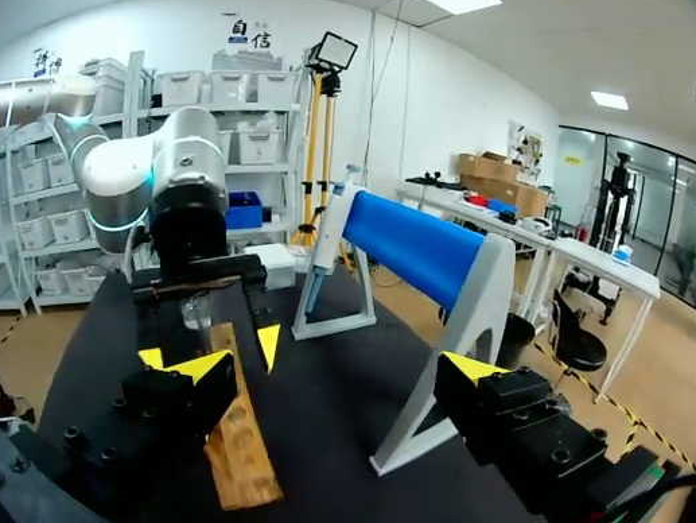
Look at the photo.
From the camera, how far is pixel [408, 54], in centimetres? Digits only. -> 239.3
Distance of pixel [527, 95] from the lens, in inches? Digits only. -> 132.7
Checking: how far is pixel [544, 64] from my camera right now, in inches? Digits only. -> 88.8
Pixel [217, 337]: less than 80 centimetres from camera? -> Yep.
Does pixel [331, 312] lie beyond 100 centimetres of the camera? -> Nope.
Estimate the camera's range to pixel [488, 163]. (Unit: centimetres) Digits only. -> 292.1
